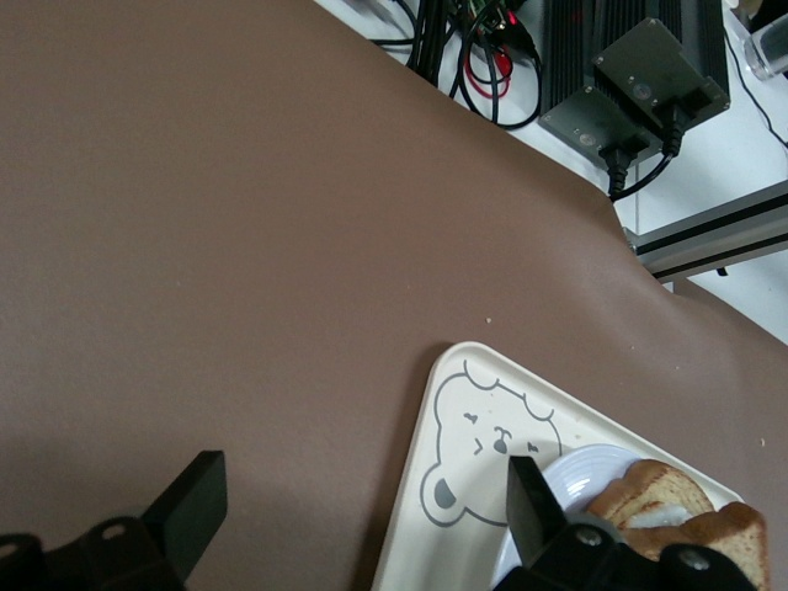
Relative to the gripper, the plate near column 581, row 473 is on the right.
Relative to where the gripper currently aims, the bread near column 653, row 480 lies 18 centimetres right and 7 centimetres down.
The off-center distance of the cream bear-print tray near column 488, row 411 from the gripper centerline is 7 centimetres right.
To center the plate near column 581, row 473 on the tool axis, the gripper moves 13 centimetres right and 6 centimetres down.
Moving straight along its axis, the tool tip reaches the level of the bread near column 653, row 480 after 14 centimetres.
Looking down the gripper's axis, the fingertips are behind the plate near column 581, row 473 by 14 centimetres.
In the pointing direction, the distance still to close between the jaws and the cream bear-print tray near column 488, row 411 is 15 centimetres.
